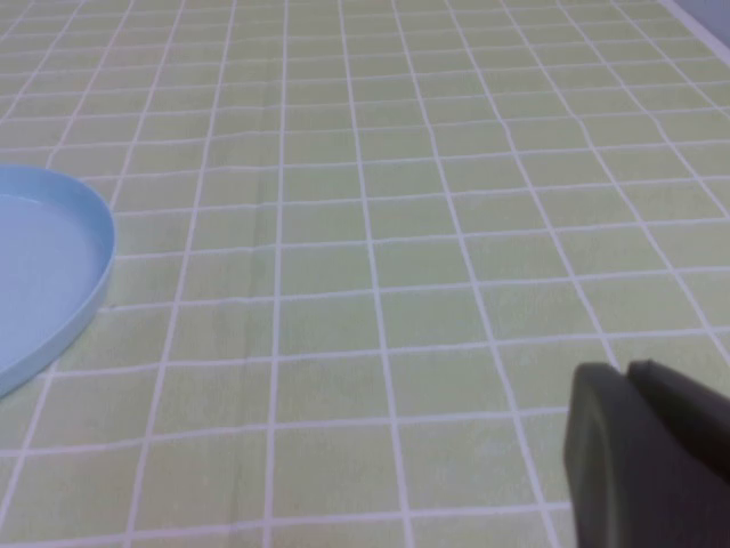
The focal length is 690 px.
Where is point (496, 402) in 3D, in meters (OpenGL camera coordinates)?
(0.058, -0.049, -0.299)

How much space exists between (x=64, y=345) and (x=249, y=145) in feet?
0.662

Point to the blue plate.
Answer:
[51, 267]

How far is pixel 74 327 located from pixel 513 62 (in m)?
0.398

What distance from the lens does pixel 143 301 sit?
354 mm

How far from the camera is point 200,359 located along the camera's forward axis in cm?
32.3

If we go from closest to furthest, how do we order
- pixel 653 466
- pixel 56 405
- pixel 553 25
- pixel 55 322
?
pixel 653 466
pixel 56 405
pixel 55 322
pixel 553 25

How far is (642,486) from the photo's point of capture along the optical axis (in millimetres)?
80

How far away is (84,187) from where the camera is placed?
400 millimetres

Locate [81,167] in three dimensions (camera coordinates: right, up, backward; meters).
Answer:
(-0.184, 0.080, -0.456)

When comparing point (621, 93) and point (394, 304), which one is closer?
point (394, 304)

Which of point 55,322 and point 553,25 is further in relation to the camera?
point 553,25

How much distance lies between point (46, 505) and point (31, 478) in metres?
0.015

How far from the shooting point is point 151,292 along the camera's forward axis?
0.359m

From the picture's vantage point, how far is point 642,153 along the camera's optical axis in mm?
448

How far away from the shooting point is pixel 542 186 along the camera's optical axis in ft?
1.389

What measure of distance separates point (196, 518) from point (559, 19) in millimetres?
538

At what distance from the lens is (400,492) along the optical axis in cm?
26.7
